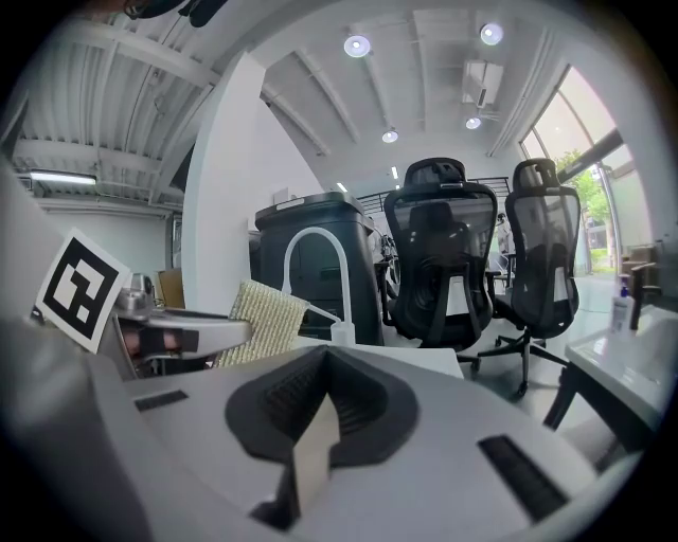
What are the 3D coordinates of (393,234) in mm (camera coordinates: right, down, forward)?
(257, -147, 630)

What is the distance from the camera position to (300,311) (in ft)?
0.665

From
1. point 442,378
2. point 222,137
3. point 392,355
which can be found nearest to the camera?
point 442,378

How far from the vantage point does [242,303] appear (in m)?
0.165

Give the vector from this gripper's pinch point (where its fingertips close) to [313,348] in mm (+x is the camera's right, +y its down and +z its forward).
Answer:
(-5, 0, -6)

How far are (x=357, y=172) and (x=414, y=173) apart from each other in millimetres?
5461

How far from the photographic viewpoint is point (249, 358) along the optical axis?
0.506 feet

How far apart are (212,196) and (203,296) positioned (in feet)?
1.280

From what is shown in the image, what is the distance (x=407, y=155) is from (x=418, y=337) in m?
6.066

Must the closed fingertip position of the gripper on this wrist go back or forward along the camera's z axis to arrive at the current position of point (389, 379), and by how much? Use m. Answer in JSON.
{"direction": "back", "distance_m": 0.044}

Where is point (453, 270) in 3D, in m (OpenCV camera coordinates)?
(0.492, 0.003, 0.552)

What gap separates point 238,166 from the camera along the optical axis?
2.028 ft

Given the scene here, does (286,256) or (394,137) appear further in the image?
(394,137)

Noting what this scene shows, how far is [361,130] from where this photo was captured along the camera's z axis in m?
4.265

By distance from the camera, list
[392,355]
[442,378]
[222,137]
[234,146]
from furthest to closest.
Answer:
1. [234,146]
2. [222,137]
3. [392,355]
4. [442,378]

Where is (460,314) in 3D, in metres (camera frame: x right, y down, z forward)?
(0.529, 0.186, 0.541)

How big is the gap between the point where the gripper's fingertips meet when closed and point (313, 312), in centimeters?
56.2

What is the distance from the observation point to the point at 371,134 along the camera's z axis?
4.335m

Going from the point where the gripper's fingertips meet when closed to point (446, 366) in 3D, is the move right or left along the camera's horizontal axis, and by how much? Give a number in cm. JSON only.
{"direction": "right", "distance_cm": 25.7}

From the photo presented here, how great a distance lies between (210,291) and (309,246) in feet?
1.390

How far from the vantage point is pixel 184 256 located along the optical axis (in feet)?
1.671

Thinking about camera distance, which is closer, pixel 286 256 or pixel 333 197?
pixel 286 256

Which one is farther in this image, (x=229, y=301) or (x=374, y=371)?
(x=229, y=301)

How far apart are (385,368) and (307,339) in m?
0.468

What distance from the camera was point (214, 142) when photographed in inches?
19.16

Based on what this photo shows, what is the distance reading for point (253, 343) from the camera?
161 millimetres

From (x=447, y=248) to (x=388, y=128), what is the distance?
19.115ft
